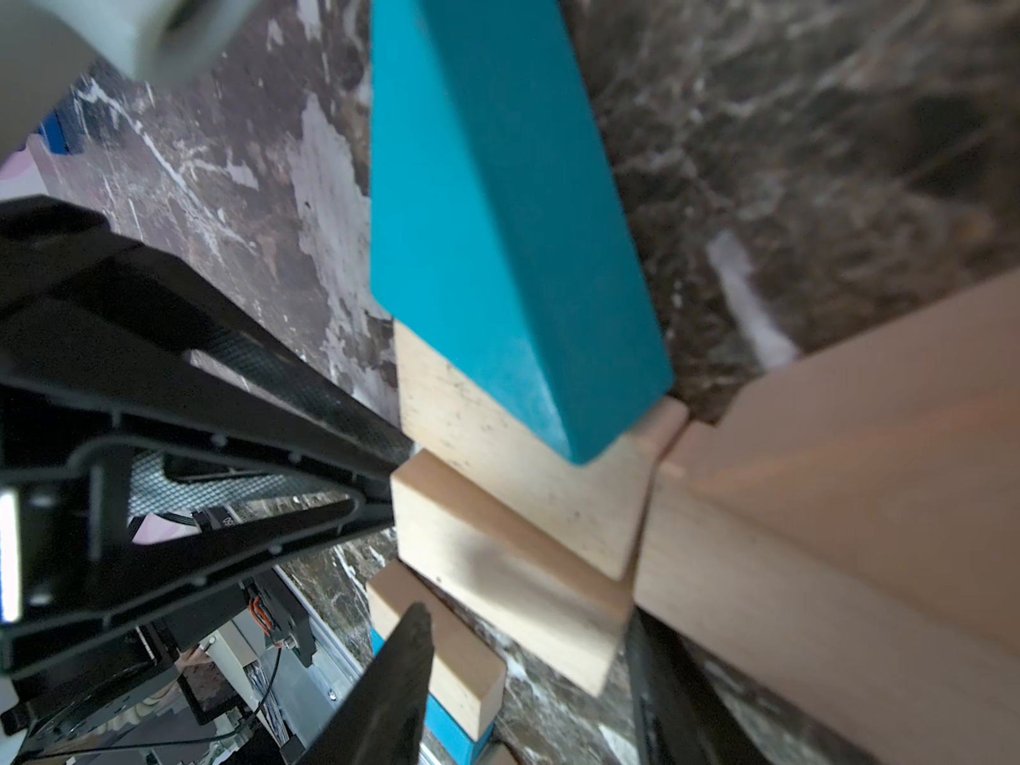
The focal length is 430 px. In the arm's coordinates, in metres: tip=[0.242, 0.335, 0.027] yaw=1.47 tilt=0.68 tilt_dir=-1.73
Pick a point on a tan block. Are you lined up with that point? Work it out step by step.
Tan block: pixel (514, 568)
Spot straight below the gripper: (528, 628)
Error right in the picture ≈ -0.003 m
Error up in the picture ≈ 0.016 m
Picture right, in the arm's axes = (cos(yaw), sin(yaw)) = (cos(1.47), sin(1.47)) = (0.101, 0.995)
Picture up, in the arm's axes = (-sin(yaw), cos(yaw)) = (-0.995, 0.101)
Move = error right × picture right + error up × picture up = -0.003 × (0.101, 0.995) + 0.016 × (-0.995, 0.101) = (-0.016, -0.001) m
New position = tip + move = (0.242, 0.335) + (-0.016, -0.001) = (0.226, 0.334) m
Distance to move = √((-0.016)² + (-0.001)²) = 0.016 m
Lined up (within 0.02 m)? 0.016 < 0.02, so yes
